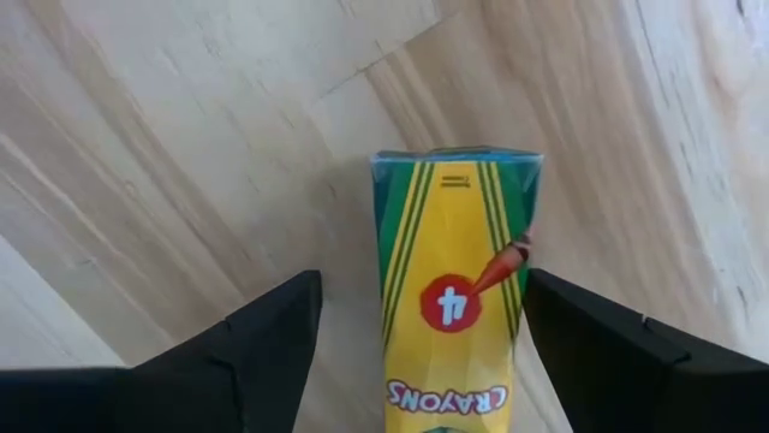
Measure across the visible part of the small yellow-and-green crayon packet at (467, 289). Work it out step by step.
Real span ≈ 3.1 cm
Endpoints: (381, 289), (524, 289)
Span in the image = 524 - 381 = 143 px
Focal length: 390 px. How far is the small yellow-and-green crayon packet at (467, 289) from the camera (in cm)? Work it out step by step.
Depth = focal length * real span / span in the image = 390 * 3.1 / 143 = 8.5 cm
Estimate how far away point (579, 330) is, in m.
0.08
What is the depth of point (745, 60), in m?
0.09
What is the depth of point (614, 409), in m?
0.07
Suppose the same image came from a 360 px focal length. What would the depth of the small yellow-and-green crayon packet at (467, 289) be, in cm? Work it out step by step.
Depth = focal length * real span / span in the image = 360 * 3.1 / 143 = 7.8 cm
